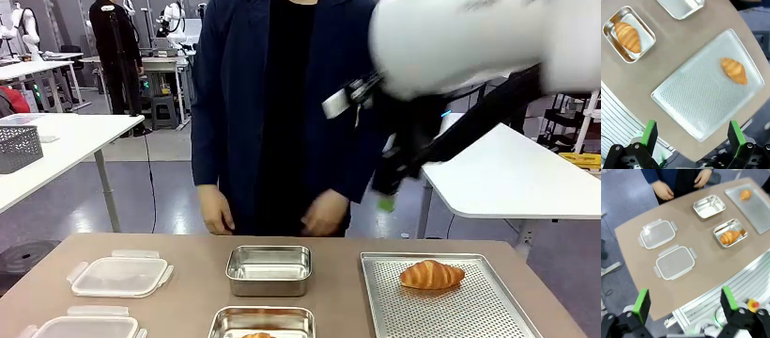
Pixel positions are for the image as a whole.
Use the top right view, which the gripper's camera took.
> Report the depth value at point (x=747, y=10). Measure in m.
Approximately 1.311m
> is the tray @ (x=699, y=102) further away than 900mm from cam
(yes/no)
No
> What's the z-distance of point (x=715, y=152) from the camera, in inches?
Approximately 64.3in
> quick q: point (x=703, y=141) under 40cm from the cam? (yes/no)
No
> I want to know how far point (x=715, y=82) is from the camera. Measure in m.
Approximately 0.493m
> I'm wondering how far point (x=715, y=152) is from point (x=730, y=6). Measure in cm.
Approximately 179.1cm
